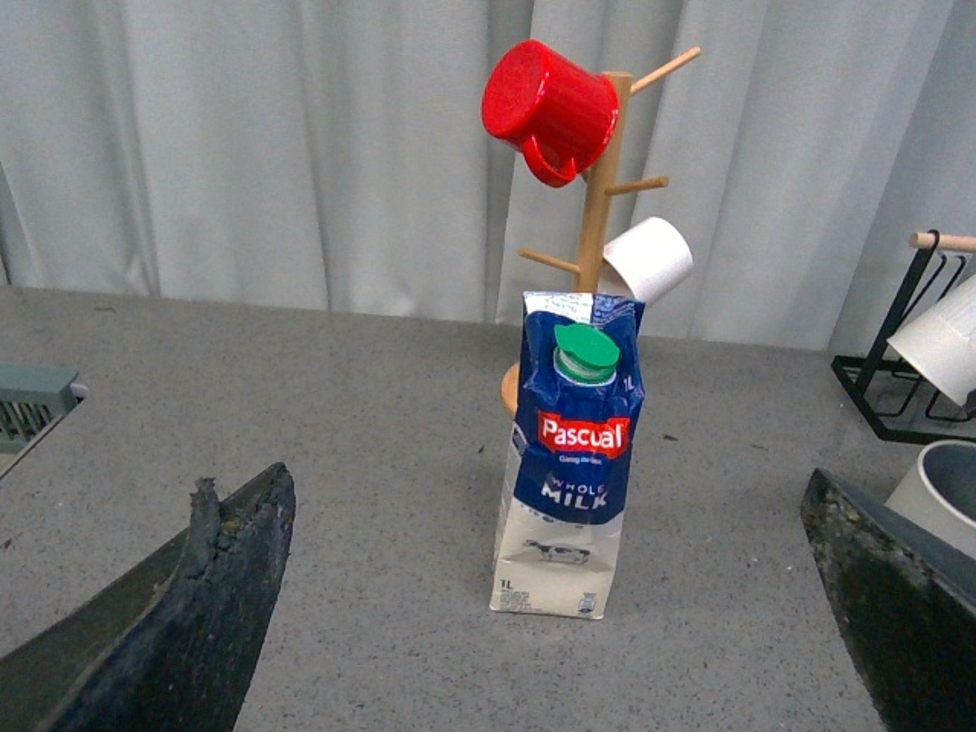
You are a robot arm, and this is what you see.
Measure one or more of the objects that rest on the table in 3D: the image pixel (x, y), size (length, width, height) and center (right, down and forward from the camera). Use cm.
- blue milk carton: [581, 392]; [7.2, 7.0, 20.1]; [4.5, 6.9, 35.3] cm

